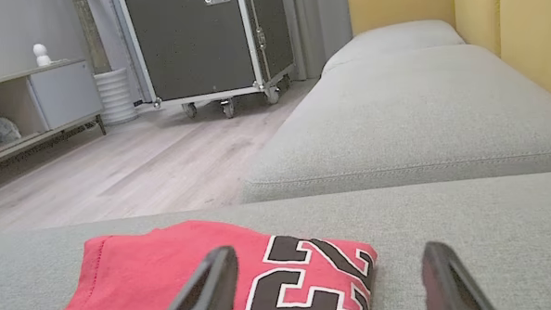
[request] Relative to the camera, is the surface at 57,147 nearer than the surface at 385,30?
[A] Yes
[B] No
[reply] B
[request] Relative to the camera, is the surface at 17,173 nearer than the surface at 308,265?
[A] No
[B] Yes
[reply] A
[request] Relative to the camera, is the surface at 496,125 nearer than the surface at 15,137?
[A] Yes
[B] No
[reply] A
